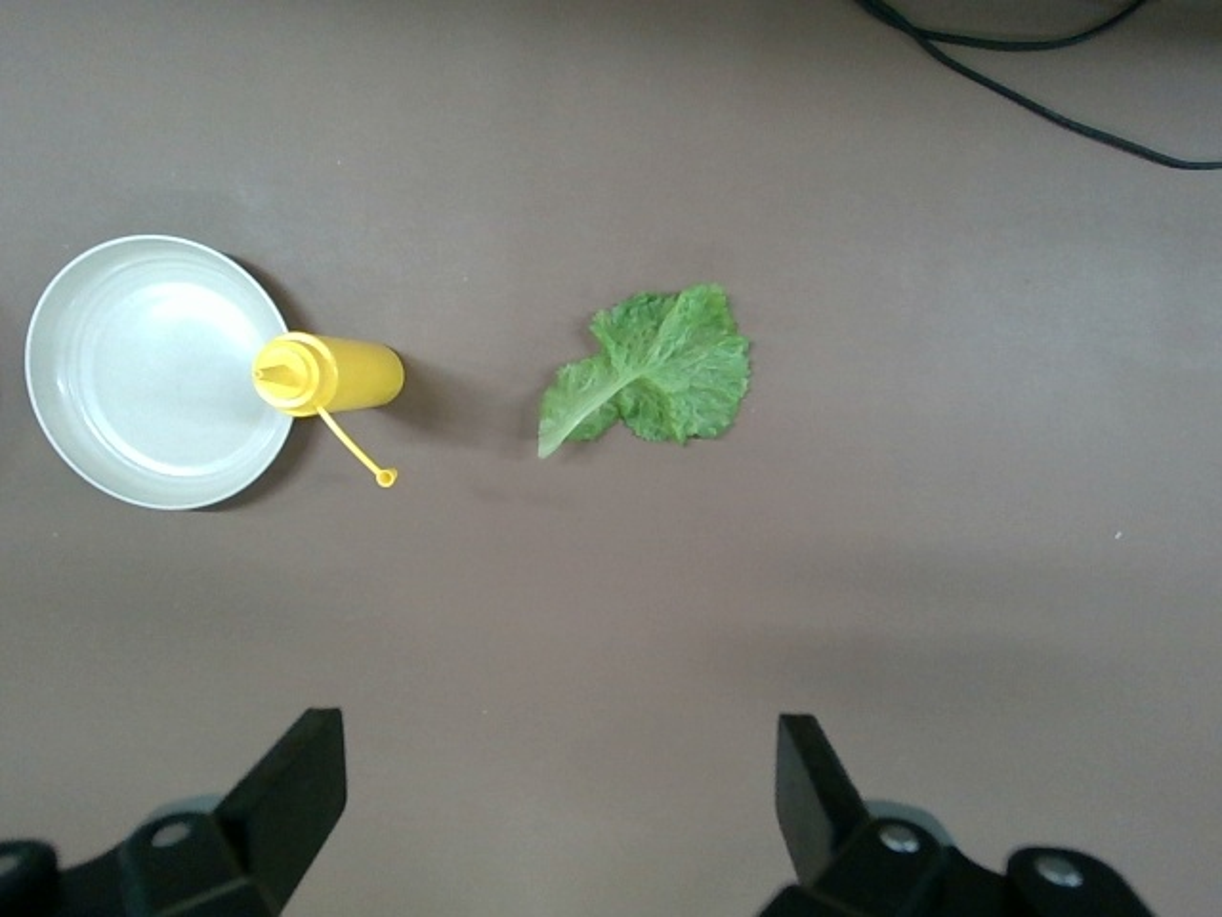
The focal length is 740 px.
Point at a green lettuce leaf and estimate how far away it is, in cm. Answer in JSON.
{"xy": [669, 373], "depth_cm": 53.4}
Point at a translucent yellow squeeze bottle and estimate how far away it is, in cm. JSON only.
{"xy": [308, 373], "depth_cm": 40.3}
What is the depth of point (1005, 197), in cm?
53.4
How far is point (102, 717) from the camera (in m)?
0.593
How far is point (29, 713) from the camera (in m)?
0.593
